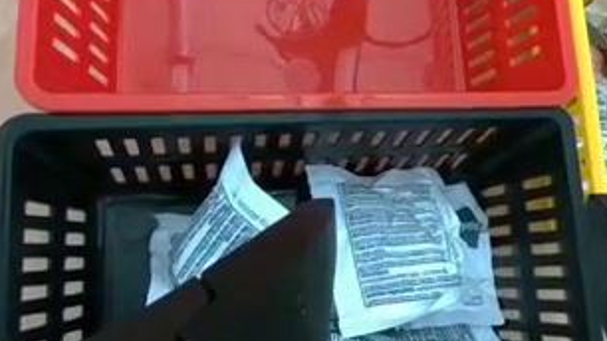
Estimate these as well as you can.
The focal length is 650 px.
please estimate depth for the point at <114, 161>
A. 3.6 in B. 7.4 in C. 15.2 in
B
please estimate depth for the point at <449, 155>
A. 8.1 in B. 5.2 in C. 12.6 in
A
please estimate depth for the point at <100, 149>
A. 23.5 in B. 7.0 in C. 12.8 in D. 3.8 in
B
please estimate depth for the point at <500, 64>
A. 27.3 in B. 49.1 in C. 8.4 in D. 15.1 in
C
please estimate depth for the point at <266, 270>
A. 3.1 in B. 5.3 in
A
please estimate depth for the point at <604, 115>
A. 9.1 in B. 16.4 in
A
